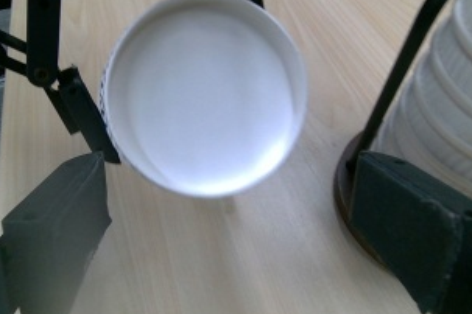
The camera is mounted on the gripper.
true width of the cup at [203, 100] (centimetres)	6
